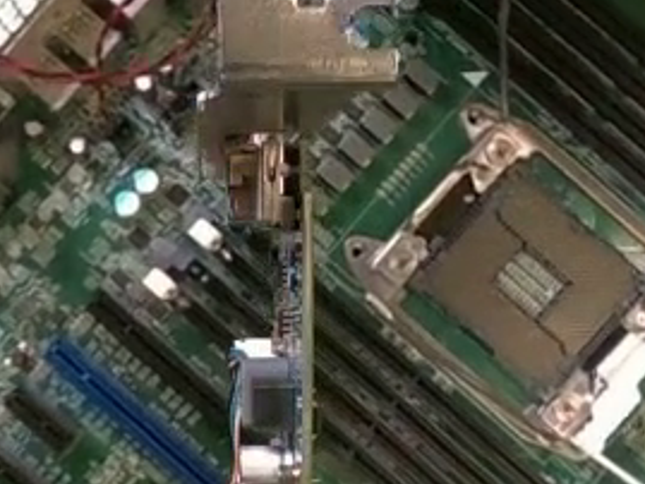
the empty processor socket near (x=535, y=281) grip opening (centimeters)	6.0
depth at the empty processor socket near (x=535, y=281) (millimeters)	297
